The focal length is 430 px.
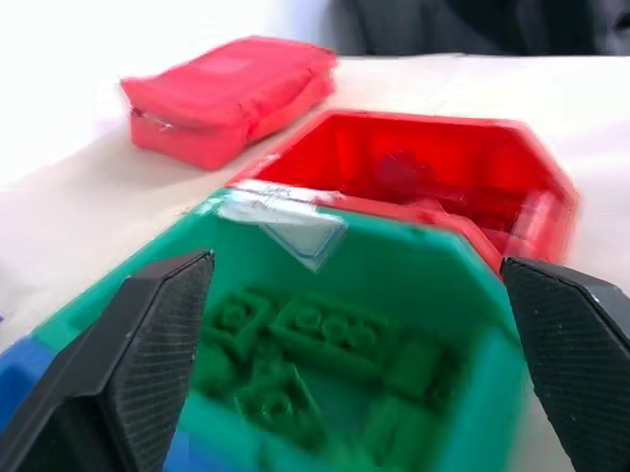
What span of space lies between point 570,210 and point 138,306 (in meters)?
0.256

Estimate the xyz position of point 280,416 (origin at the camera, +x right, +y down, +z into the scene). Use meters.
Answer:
(-0.015, 0.076, 0.180)

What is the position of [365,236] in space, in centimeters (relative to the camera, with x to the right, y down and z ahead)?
(2.2, 0.0, 18.9)

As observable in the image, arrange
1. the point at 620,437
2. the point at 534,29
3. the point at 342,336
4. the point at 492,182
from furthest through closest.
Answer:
the point at 534,29, the point at 492,182, the point at 342,336, the point at 620,437

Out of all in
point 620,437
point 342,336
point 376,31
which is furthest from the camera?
point 376,31

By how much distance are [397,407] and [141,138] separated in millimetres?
485

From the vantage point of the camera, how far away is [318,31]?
897 mm

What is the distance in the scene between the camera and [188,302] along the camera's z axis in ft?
0.282

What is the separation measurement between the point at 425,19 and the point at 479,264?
899 mm

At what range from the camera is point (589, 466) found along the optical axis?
0.223 ft

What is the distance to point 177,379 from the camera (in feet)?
0.259

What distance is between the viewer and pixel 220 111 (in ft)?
1.438

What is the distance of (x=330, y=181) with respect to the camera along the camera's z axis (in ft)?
1.081

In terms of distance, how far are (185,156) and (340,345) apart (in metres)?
0.348

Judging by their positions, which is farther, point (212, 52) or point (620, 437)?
point (212, 52)

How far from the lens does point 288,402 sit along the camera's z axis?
185mm

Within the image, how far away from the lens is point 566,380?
0.242ft

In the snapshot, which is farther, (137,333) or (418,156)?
(418,156)

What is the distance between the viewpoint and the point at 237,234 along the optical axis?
233 millimetres

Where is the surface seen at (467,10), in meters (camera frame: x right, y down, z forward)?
(0.298, -0.441, 0.828)

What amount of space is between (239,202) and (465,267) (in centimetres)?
12.4

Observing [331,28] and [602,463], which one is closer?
[602,463]

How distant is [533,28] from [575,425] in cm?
90.8
